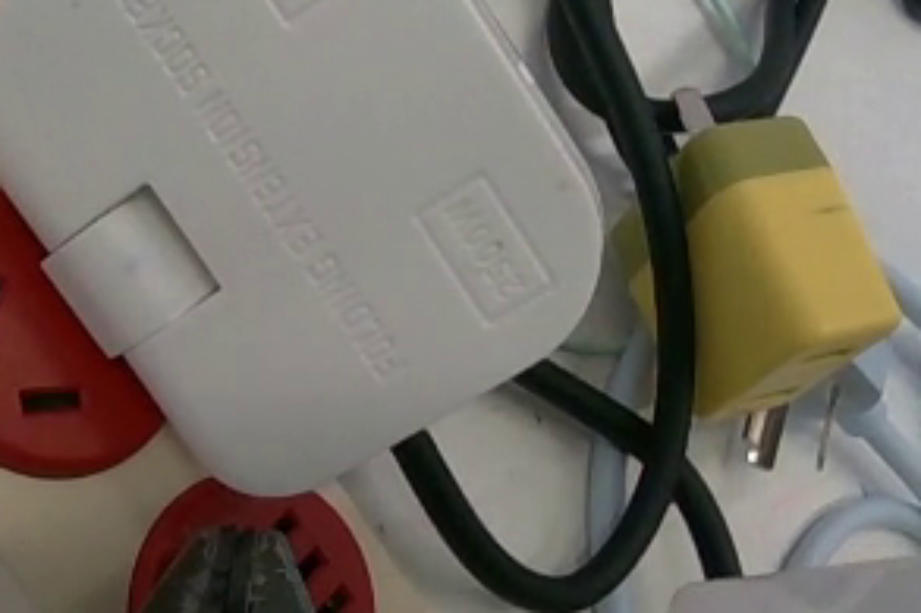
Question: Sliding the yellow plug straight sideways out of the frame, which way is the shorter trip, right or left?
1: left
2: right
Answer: 2

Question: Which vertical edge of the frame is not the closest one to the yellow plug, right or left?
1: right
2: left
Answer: 2

